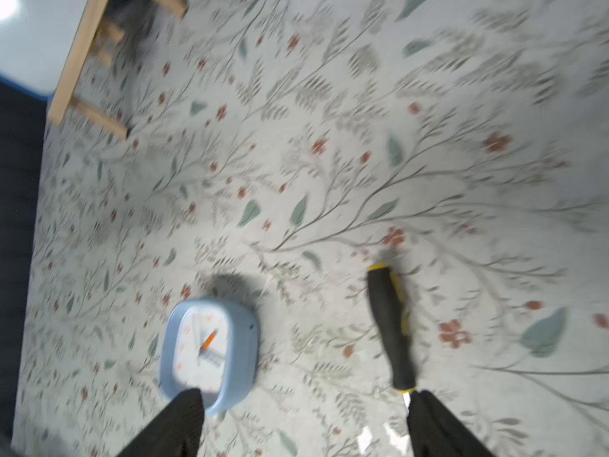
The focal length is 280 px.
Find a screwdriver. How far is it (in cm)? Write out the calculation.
Position in the image: (391, 330)
Edges: (378, 330), (408, 325)
Size in pixels = sqrt((408 - 378)**2 + (330 - 325)**2) = 30 px
True size ~ 2.1 cm
Depth = focal length * true size / size in pixels = 280 * 2.1 / 30 = 19.6 cm
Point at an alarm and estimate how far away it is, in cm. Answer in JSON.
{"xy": [208, 347], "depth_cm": 28.4}
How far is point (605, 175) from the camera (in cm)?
16.9
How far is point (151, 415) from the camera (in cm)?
34.5
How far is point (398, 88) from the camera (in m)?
0.235
